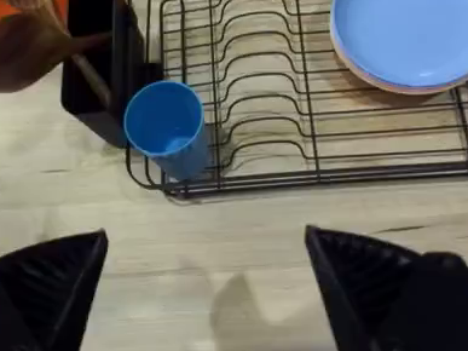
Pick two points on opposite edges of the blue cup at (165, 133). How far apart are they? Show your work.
True span ≈ 9.6 cm
Edges: (159, 81), (171, 176)
Span in pixels = √((171 − 159)² + (176 − 81)²) = 96 px
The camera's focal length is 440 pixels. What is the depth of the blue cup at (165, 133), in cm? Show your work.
Depth = focal length × true span ÷ span in pixels = 440 × 9.6 ÷ 96 = 44.0 cm
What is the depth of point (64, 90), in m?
0.430
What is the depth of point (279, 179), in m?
0.501
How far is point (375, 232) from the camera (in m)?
0.474
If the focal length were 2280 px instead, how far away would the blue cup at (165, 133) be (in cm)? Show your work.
Depth = focal length × true span ÷ span in pixels = 2280 × 9.6 ÷ 96 = 228.0 cm
